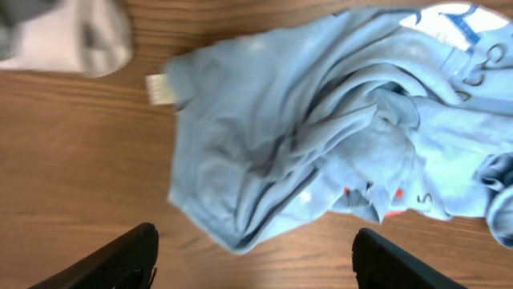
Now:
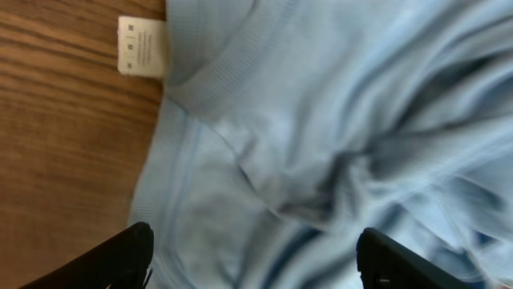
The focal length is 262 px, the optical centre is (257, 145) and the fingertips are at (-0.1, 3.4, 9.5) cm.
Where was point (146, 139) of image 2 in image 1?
[173, 137]
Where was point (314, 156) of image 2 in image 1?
[264, 139]
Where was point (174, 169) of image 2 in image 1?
[189, 152]
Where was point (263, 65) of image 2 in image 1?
[224, 90]
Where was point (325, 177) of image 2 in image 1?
[271, 150]
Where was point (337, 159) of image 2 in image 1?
[278, 139]
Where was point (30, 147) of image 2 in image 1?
[119, 147]
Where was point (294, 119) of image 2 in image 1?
[249, 118]
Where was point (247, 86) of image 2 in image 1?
[218, 103]
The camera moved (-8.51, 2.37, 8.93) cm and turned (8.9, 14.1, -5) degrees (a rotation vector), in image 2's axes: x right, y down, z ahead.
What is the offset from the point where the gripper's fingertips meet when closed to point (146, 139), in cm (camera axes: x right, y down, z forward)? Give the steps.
In image 1: (173, 137)
Lens distortion: small
With the camera's turn undone = (173, 137) rotated by (-8.9, -14.1, 5) degrees = (93, 168)
Disparity in x = 93 - 146 = -53 px
Pixels from centre = 93 - 257 = -164 px
Depth = (focal length × move right - pixels from centre × move ahead) / disparity = (262 × (-8.51) - (-164) × 8.93) / (-53) = (-2229.62 - (-1464.52)) / (-53) = -765.1 / (-53) = 14.4 cm
Right of the camera = (x - centre x) × depth / focal length = (146 - 257) × 14.4 / 262 = -6.1 cm
Down from the camera = (y - centre y) × depth / focal length = (139 - 145) × 14.4 / 262 = -0.3 cm
Offset = (right, down, depth) - fingertips = (-6.1, -0.3, 14.4) - (-0.1, 3.4, 9.5) = (-6.0, -3.7, 4.9) cm
Between the fingers? no
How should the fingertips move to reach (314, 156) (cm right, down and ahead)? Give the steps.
In image 1: (264, 139)
Lens distortion: small
With the camera's turn undone = (264, 139) rotated by (-8.9, -14.1, 5) degrees = (197, 178)
Disparity in x = 197 - 314 = -117 px
Pixels from centre = 197 - 257 = -60 px
Depth = (focal length × move right - pixels from centre × move ahead) / disparity = (262 × (-8.51) - (-60) × 8.93) / (-117) = (-2229.62 - (-535.8)) / (-117) = -1693.82 / (-117) = 14.5 cm
Right of the camera = (x - centre x) × depth / focal length = (314 - 257) × 14.5 / 262 = 3.2 cm
Down from the camera = (y - centre y) × depth / focal length = (156 - 145) × 14.5 / 262 = 0.6 cm
Offset = (right, down, depth) - fingertips = (3.2, 0.6, 14.5) - (-0.1, 3.4, 9.5) = (3.3, -2.8, 5.0) cm
Between the fingers? no
